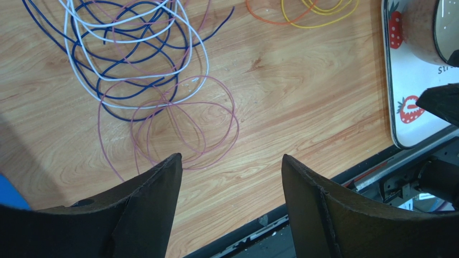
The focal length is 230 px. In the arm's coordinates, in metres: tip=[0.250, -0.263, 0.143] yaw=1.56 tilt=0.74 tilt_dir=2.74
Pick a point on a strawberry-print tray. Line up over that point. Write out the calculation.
Strawberry-print tray: pixel (413, 75)
Going straight down, the gripper lands at: (196, 125)
Offset right in the image ≈ 0.341 m
Offset up in the image ≈ 0.063 m
Image right, in the arm's axes = (cos(yaw), sin(yaw)) = (cos(1.56), sin(1.56)) = (0.011, 1.000)
Image up, in the arm's axes = (-sin(yaw), cos(yaw)) = (-1.000, 0.011)
Move = offset right * image right + offset up * image up = 0.341 * (0.011, 1.000) + 0.063 * (-1.000, 0.011) = (-0.059, 0.342) m
Goal = tip + move = (0.250, -0.263) + (-0.059, 0.342) = (0.191, 0.079) m
Distance to move = sqrt((-0.059)^2 + 0.342^2) = 0.347 m
Lined up before moving (within 0.02 m)? 0.347 >= 0.02, so no
